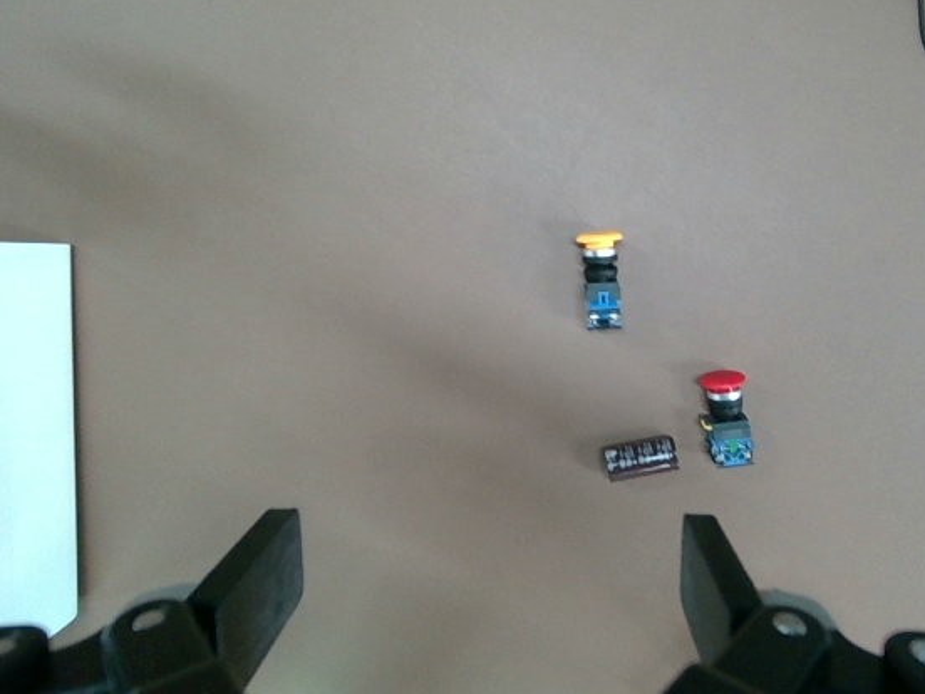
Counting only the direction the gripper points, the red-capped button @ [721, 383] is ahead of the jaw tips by 38cm.
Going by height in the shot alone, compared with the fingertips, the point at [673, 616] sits lower.
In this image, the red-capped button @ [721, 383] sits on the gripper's right.
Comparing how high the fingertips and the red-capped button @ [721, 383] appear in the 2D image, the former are lower.
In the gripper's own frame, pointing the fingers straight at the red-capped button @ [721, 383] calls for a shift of 17cm right and 6cm down.
